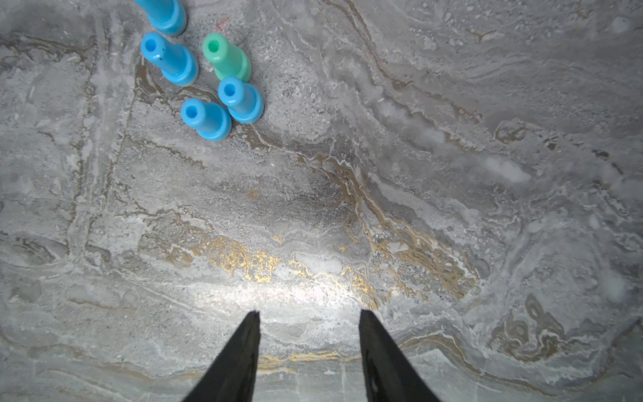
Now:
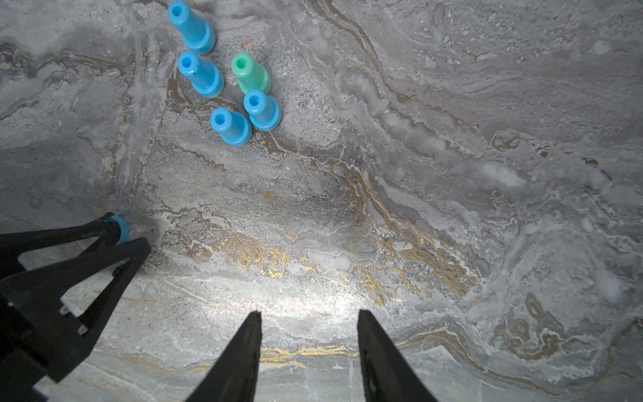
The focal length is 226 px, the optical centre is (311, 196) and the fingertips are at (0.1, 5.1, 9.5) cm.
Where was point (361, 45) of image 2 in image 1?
[352, 24]
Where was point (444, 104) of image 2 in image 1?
[444, 91]
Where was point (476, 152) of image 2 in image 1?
[478, 145]
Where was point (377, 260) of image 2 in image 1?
[370, 262]
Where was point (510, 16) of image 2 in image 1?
out of view
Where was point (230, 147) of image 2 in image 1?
[208, 142]
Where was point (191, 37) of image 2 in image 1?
[156, 15]
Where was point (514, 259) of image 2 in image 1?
[515, 259]
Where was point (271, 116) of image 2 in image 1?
[251, 106]
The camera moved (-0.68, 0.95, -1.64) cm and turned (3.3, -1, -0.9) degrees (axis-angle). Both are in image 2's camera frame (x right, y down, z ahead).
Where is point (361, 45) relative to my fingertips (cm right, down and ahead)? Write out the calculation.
Same point in image 1: (352, 24)
Lens distortion: small
With the camera's turn undone = (352, 24) rotated by (-3.3, 1, 0.9) degrees = (357, 44)
Shift in x = 357 - 361 = -4 px, too small to triangulate
Estimated depth ~ 19.2 cm
Right of the camera ~ 4.2 cm
Down from the camera ~ -12.0 cm
Offset = (right, down, depth) - fingertips = (4.2, -12.0, 19.2) - (0.1, 5.1, 9.5) = (4.1, -17.1, 9.7) cm
Between the fingers? no
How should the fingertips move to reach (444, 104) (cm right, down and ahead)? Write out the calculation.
Same point in image 1: (444, 91)
Lens distortion: small
With the camera's turn undone = (444, 91) rotated by (-3.3, 1, 0.9) degrees = (448, 108)
Shift in x = 448 - 444 = 4 px, too small to triangulate
Estimated depth ~ 18.6 cm
Right of the camera ~ 10.9 cm
Down from the camera ~ -7.1 cm
Offset = (right, down, depth) - fingertips = (10.9, -7.1, 18.6) - (0.1, 5.1, 9.5) = (10.8, -12.2, 9.1) cm
Between the fingers? no
